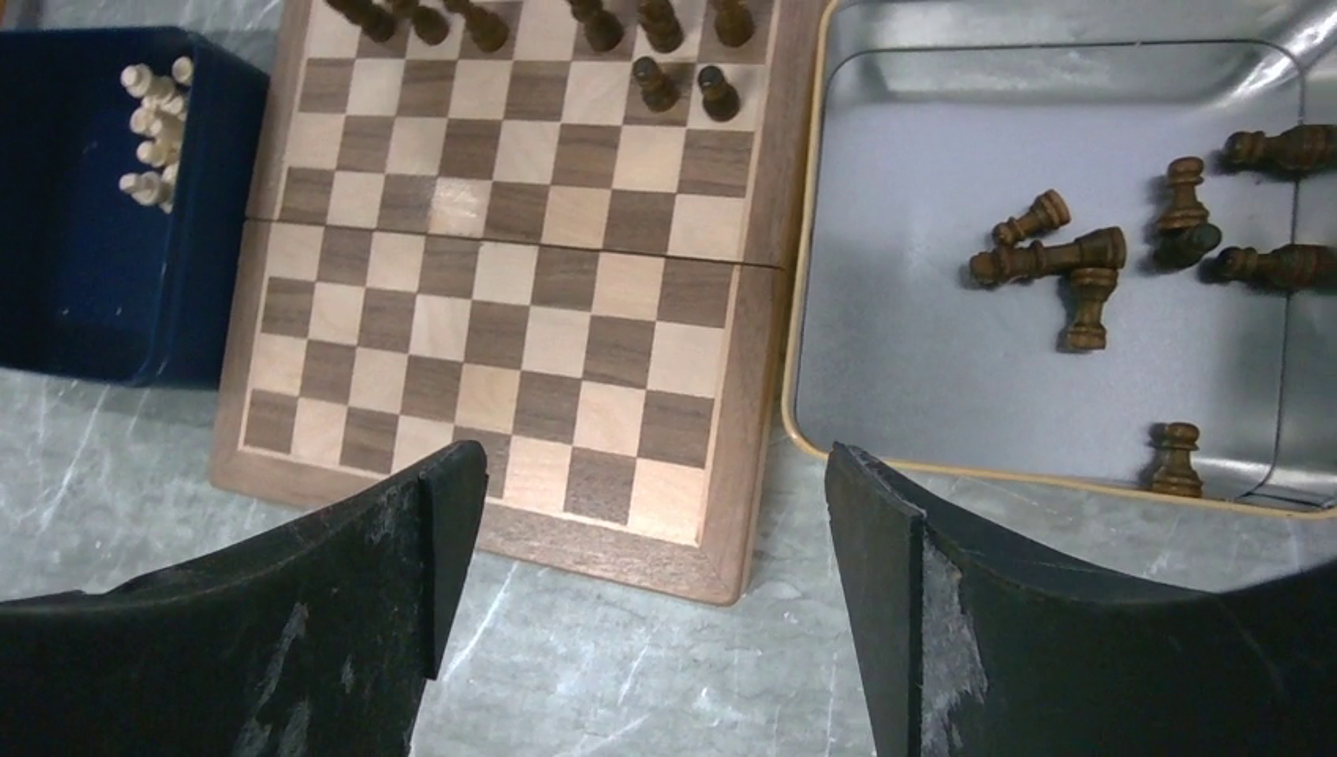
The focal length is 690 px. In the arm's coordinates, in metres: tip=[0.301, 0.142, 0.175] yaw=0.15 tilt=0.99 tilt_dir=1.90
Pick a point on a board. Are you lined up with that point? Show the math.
Board: pixel (522, 243)
Spot straight below the gripper: (756, 451)
Offset right in the picture ≈ -0.108 m
Offset up in the picture ≈ 0.095 m
Picture right, in the arm's axes = (cos(yaw), sin(yaw)) = (cos(0.15), sin(0.15)) = (0.989, 0.149)
Picture up, in the arm's axes = (-sin(yaw), cos(yaw)) = (-0.149, 0.989)
Move = offset right × picture right + offset up × picture up = -0.108 × (0.989, 0.149) + 0.095 × (-0.149, 0.989) = (-0.121, 0.078) m
Goal = tip + move = (0.301, 0.142) + (-0.121, 0.078) = (0.180, 0.220) m
Length of the move = √((-0.121)² + 0.078²) = 0.144 m
Lined up (within 0.02 m)? 0.144 ≥ 0.02, so no
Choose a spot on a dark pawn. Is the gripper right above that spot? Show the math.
Dark pawn: pixel (721, 103)
Spot straight below the gripper: (756, 451)
Offset right in the picture ≈ -0.010 m
Offset up in the picture ≈ 0.146 m
Picture right, in the arm's axes = (cos(yaw), sin(yaw)) = (cos(0.15), sin(0.15)) = (0.989, 0.149)
Picture up, in the arm's axes = (-sin(yaw), cos(yaw)) = (-0.149, 0.989)
Move = offset right × picture right + offset up × picture up = -0.010 × (0.989, 0.149) + 0.146 × (-0.149, 0.989) = (-0.032, 0.143) m
Goal = tip + move = (0.301, 0.142) + (-0.032, 0.143) = (0.269, 0.285) m
Length of the move = √((-0.032)² + 0.143²) = 0.147 m
Lined up (within 0.02 m)? 0.147 ≥ 0.02, so no
